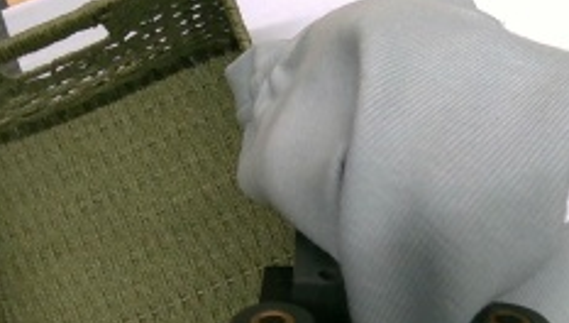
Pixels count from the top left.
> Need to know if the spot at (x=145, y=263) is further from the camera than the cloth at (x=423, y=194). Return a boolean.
true
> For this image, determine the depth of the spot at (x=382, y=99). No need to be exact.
8 cm
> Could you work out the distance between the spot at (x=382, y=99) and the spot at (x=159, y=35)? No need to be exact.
34 cm
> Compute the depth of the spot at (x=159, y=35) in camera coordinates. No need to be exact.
39 cm
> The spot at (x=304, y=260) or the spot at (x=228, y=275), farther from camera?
the spot at (x=228, y=275)
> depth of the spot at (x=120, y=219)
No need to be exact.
42 cm
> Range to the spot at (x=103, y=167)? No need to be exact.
43 cm
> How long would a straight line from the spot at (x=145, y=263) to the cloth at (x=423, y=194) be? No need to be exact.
37 cm
